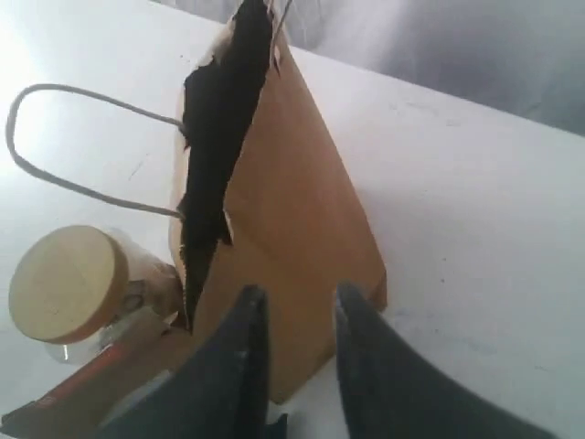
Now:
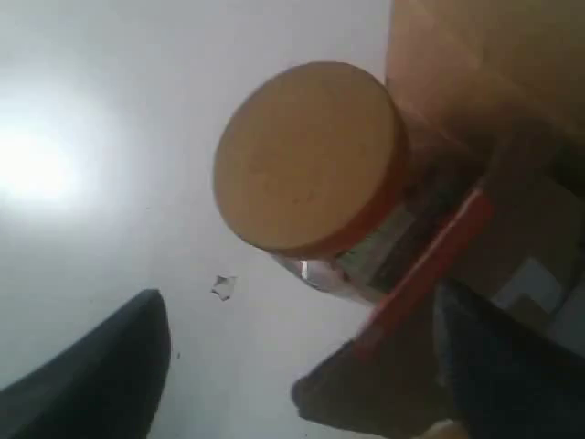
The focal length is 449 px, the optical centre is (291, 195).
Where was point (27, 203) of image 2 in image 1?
out of view
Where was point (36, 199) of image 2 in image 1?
out of view
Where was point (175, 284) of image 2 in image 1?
out of view
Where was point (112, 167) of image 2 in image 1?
out of view
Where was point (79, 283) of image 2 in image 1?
out of view
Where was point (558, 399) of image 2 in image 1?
on the gripper
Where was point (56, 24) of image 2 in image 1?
out of view
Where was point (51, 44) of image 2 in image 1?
out of view
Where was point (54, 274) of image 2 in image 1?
out of view
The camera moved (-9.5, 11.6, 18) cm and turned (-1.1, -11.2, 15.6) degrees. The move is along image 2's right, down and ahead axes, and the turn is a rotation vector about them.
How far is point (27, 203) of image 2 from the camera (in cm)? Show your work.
In image 1: out of view, so can't triangulate
Estimated depth: about 57.3 cm
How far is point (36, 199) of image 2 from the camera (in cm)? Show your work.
In image 1: out of view, so can't triangulate
Estimated depth: about 56.8 cm
